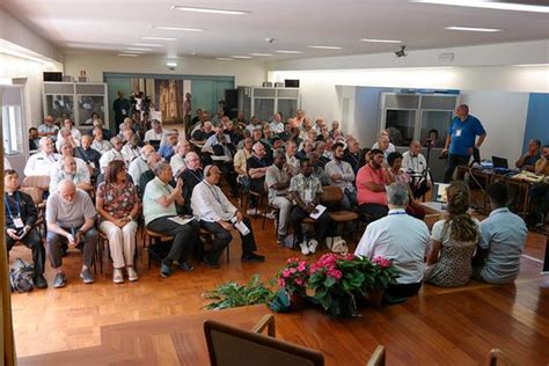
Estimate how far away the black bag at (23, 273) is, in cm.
510.9
